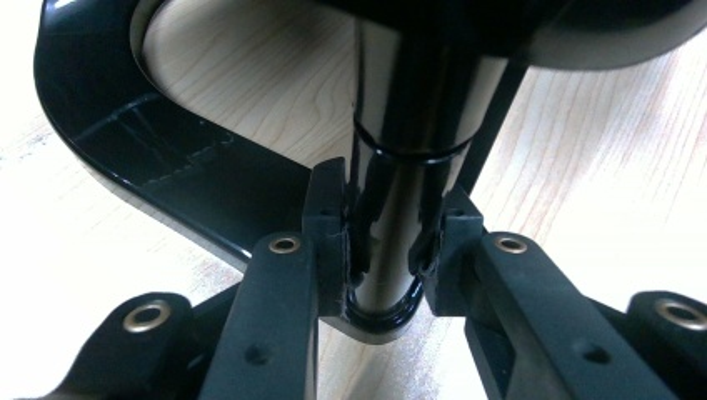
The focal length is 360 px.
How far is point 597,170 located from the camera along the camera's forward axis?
0.473ft

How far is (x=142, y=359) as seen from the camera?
0.173ft

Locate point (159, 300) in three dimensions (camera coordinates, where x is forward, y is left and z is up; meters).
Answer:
(0.065, 0.035, -0.018)

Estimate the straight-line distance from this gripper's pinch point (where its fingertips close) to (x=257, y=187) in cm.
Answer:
4.2

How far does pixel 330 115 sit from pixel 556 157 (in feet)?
0.312

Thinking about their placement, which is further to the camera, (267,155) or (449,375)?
(267,155)

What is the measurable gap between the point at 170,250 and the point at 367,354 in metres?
0.065

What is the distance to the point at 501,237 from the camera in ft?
0.263

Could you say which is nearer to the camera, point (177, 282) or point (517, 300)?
point (517, 300)

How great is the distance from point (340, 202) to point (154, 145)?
0.082 metres

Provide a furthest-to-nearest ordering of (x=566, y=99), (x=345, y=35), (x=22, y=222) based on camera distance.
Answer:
1. (x=345, y=35)
2. (x=566, y=99)
3. (x=22, y=222)

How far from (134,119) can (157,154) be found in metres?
0.024

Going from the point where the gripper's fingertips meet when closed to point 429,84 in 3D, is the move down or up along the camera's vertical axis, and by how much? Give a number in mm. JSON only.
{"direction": "up", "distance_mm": 18}

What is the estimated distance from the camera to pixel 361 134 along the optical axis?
6.6 centimetres

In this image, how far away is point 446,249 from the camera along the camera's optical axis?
83 mm

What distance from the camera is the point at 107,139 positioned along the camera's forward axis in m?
0.127

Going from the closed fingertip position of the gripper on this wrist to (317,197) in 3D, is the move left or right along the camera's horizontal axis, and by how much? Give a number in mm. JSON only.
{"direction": "left", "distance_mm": 19}

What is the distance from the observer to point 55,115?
0.132 metres

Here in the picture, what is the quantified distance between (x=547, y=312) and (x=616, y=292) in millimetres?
80

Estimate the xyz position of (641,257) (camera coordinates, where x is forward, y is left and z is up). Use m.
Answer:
(0.124, -0.099, -0.020)

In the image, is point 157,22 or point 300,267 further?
point 157,22

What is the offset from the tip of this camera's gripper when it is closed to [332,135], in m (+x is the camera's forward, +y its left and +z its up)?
(0.039, 0.019, 0.029)

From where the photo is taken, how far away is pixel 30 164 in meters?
0.138

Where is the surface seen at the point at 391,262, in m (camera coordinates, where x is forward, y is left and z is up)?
(0.083, -0.009, -0.014)

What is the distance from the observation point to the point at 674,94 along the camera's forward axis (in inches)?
6.71

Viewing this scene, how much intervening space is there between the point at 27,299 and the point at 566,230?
0.178m

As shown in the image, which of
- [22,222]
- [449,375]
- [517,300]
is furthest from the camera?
[22,222]
